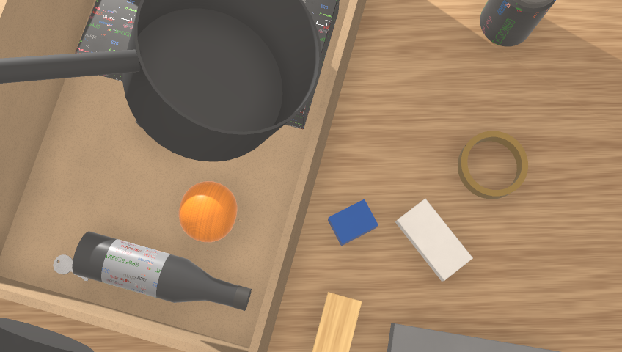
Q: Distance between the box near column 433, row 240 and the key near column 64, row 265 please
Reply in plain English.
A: My estimate is 19.9 inches.
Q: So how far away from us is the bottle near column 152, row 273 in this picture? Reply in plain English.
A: Approximately 35.5 inches.
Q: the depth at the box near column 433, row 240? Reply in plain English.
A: The camera is 37.5 inches from the box near column 433, row 240.
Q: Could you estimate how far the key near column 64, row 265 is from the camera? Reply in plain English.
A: It's roughly 37.8 inches from the lens.
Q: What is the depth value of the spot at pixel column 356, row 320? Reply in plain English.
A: It's roughly 36.4 inches from the lens.
